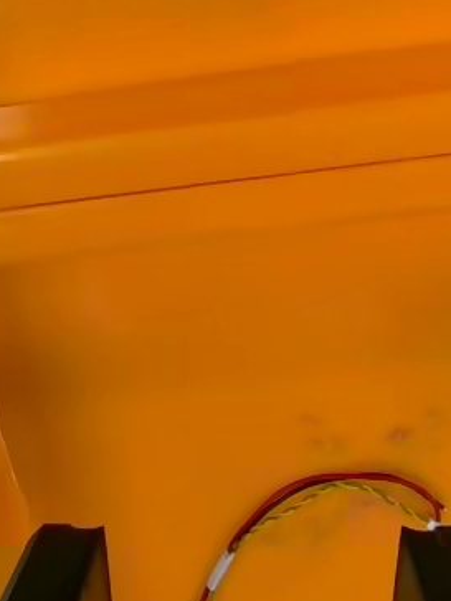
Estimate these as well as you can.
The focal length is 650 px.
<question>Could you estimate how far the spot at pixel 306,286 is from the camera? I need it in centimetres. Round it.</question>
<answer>24 cm.</answer>
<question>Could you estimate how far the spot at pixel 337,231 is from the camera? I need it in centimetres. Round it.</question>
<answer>23 cm.</answer>
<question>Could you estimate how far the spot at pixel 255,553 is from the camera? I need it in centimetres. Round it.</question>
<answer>29 cm.</answer>
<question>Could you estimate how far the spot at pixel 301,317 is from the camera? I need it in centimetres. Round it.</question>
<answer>25 cm.</answer>
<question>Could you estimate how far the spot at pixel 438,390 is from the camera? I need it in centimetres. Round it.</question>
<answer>26 cm.</answer>
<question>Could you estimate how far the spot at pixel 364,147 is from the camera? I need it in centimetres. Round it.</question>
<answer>15 cm.</answer>
